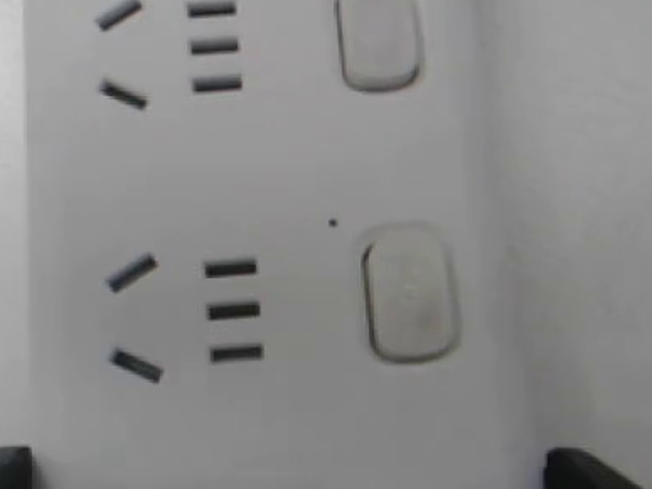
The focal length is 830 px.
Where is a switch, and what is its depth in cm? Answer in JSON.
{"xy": [406, 265], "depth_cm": 11.2}
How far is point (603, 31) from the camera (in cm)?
15.6
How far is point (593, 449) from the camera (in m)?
0.141
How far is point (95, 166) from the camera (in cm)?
11.4
